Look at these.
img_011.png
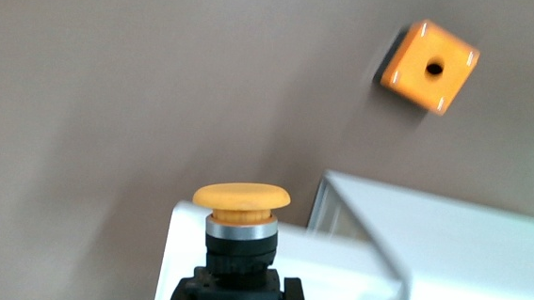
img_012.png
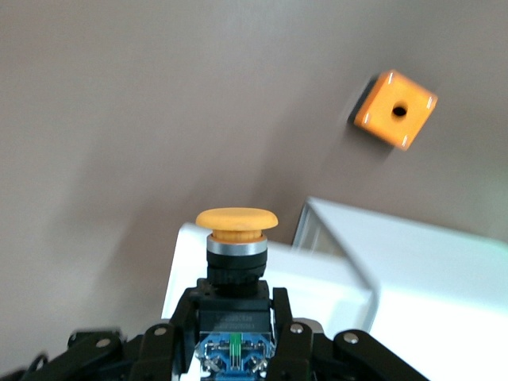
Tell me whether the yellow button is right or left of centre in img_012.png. right
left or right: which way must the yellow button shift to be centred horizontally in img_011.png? left
